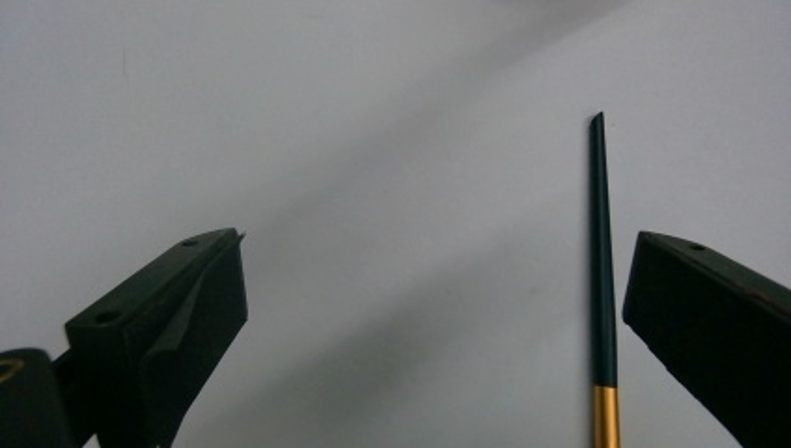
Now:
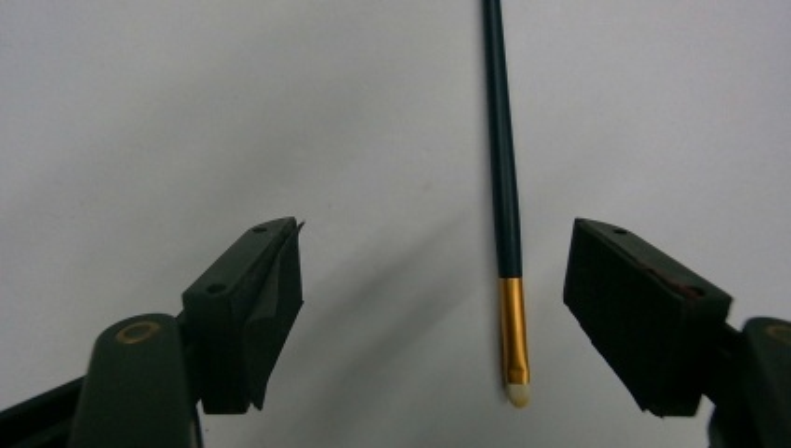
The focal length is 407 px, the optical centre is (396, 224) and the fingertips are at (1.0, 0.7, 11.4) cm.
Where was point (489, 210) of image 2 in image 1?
[588, 319]
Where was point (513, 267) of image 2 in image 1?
[609, 377]
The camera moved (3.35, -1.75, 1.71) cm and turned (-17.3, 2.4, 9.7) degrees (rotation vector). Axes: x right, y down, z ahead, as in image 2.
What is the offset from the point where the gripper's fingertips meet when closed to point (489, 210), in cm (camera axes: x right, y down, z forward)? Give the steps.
Same point in image 1: (588, 319)
Lens distortion: small
Corrected for the turn = (588, 319) rotated by (17.3, -2.4, -9.7) degrees = (568, 163)
Parallax in x = 568 - 489 = 79 px
Pixels from centre = 568 - 396 = 172 px
Depth = (focal length · move right - pixels from centre · move ahead) / parallax = (407 · 3.35 - 172 · 1.71) / 79 = (1363.45 - 294.12) / 79 = 1069.33 / 79 = 13.5 cm
Right of the camera = (x - centre x) · depth / focal length = (489 - 396) · 13.5 / 407 = 3.1 cm
Down from the camera = (y - centre y) · depth / focal length = (210 - 224) · 13.5 / 407 = -0.5 cm
Offset = (right, down, depth) - fingertips = (3.1, -0.5, 13.5) - (1.0, 0.7, 11.4) = (2.1, -1.2, 2.1) cm
Between the fingers? no
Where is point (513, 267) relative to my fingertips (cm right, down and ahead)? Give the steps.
Same point in image 1: (609, 377)
Lens distortion: small
Corrected for the turn = (609, 377) rotated by (17.3, -2.4, -9.7) degrees = (589, 213)
Parallax in x = 589 - 513 = 76 px
Pixels from centre = 589 - 396 = 193 px
Depth = (focal length · move right - pixels from centre · move ahead) / parallax = (407 · 3.35 - 193 · 1.71) / 76 = (1363.45 - 330.03) / 76 = 1033.42 / 76 = 13.6 cm
Right of the camera = (x - centre x) · depth / focal length = (513 - 396) · 13.6 / 407 = 3.9 cm
Down from the camera = (y - centre y) · depth / focal length = (267 - 224) · 13.6 / 407 = 1.4 cm
Offset = (right, down, depth) - fingertips = (3.9, 1.4, 13.6) - (1.0, 0.7, 11.4) = (2.9, 0.7, 2.2) cm
Between the fingers? no
